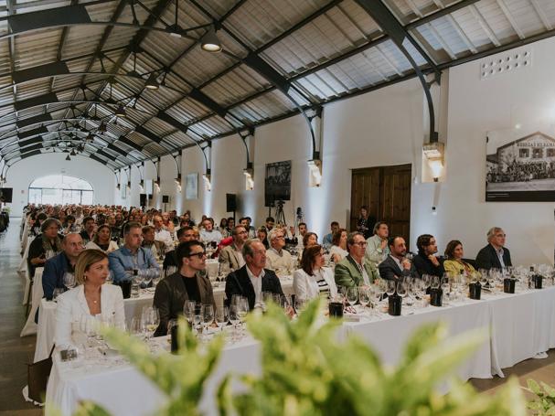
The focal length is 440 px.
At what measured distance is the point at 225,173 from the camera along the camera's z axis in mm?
18328

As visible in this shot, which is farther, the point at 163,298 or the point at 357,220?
the point at 357,220

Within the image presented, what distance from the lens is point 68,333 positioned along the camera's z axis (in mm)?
2906

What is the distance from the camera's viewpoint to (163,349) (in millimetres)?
2620

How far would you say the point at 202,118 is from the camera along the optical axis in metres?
17.8

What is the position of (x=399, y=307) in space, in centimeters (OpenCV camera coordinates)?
(101, 83, 367)

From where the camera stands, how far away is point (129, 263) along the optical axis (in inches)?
203

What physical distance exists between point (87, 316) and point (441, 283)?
133 inches

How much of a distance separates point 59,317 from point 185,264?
110 centimetres

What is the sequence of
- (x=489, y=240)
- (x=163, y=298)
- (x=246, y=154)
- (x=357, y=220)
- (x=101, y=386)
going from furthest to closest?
(x=246, y=154) → (x=357, y=220) → (x=489, y=240) → (x=163, y=298) → (x=101, y=386)

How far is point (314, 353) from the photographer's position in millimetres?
505

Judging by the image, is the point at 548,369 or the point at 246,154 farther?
the point at 246,154

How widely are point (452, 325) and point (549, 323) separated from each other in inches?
81.2

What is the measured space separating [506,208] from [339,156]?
4831 mm

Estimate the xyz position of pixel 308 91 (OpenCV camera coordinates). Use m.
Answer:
(0.85, -3.19, 12.14)

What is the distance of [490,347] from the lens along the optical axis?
4383 millimetres

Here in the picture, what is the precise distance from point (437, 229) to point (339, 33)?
4583mm

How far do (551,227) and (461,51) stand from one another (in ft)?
11.8

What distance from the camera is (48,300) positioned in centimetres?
418

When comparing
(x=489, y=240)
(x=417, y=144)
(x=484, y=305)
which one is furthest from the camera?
(x=417, y=144)

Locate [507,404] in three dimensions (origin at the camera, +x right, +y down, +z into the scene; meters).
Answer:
(0.22, 0.18, 0.41)

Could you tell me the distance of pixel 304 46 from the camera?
1037 centimetres

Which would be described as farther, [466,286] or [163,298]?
[466,286]
